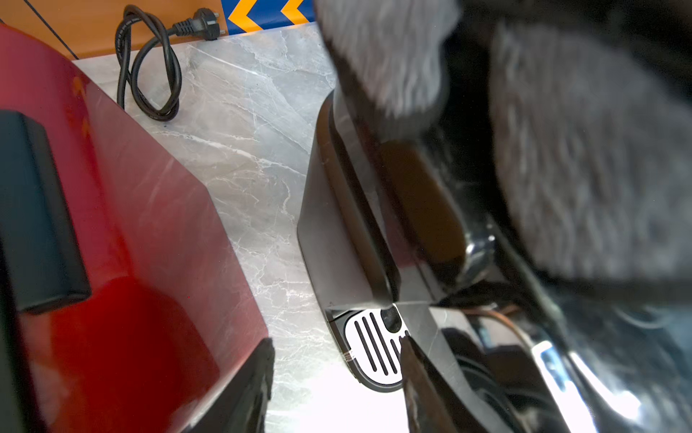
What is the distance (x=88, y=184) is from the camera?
0.360 feet

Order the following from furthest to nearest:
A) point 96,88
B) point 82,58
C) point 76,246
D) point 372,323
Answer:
1. point 82,58
2. point 372,323
3. point 96,88
4. point 76,246

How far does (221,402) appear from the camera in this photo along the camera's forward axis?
64 mm

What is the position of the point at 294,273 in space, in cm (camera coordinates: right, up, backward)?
(-5.0, -6.4, -27.4)

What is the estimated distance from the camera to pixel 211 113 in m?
0.318

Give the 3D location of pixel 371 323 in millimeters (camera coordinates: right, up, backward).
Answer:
(36, -116, -271)

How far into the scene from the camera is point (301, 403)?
0.239m

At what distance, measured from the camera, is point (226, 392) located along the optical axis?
0.068m

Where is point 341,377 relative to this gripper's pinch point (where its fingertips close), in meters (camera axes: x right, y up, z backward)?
(0.003, -0.110, -0.156)

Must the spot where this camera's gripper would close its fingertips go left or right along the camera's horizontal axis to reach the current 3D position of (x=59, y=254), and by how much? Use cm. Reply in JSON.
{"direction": "left", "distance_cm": 9.4}

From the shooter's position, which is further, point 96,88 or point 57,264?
point 96,88

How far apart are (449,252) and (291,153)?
0.286 m

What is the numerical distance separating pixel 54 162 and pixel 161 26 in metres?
0.226

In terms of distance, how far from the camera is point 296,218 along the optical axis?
294 millimetres

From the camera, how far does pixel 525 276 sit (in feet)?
0.173

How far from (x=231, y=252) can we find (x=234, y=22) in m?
0.336

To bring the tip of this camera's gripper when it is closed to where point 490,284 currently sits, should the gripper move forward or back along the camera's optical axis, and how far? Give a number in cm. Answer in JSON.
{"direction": "back", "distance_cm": 3.7}

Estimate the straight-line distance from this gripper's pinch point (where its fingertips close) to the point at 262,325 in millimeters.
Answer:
187

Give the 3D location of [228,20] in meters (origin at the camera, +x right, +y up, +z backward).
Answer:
(-0.168, 0.275, -0.369)

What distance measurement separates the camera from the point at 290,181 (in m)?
0.308

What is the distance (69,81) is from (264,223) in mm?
187

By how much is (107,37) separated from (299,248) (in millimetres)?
369

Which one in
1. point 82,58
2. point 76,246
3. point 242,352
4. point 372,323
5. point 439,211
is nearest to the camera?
point 439,211

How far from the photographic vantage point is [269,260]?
0.899 ft

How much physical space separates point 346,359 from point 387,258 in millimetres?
207

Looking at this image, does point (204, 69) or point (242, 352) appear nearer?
point (242, 352)

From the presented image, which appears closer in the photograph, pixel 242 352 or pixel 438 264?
pixel 438 264
